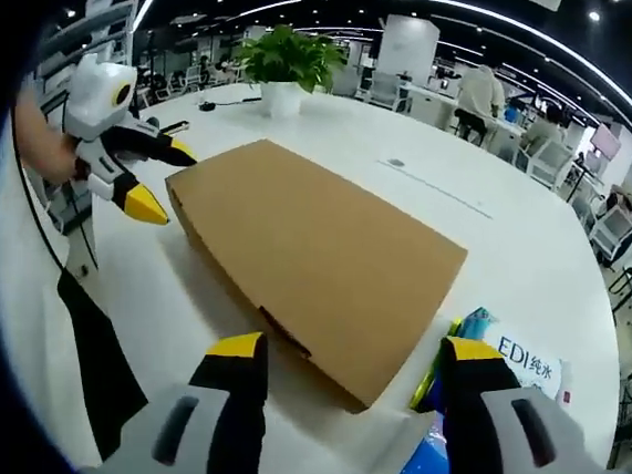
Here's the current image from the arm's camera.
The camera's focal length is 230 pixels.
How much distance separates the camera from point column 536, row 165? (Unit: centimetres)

approximately 139.1 cm

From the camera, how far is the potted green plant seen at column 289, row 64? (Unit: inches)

approximately 21.5 in

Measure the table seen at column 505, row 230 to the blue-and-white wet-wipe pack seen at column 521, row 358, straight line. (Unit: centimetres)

approximately 33.0 cm

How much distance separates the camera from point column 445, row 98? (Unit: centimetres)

approximately 242.7 cm

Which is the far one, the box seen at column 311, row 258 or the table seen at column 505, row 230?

the table

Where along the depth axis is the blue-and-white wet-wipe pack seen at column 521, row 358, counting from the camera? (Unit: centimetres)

approximately 11.9 cm

